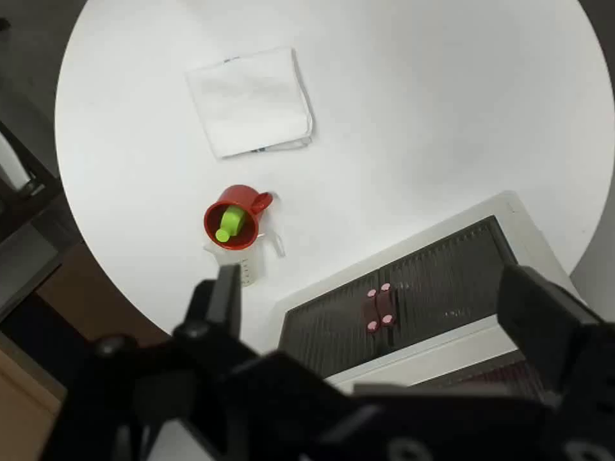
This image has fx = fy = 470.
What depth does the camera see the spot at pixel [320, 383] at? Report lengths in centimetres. I'd say 9.1 cm.
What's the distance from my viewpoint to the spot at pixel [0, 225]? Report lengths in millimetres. It's roughly 1216 mm from the lens.
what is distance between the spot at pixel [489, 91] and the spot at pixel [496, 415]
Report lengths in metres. My estimate is 0.678 m.
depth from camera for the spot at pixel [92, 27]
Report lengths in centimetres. Estimated at 69.2 cm.
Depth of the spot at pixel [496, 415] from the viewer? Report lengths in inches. Approximately 3.7 in.
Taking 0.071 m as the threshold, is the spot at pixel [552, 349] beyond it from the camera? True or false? True.
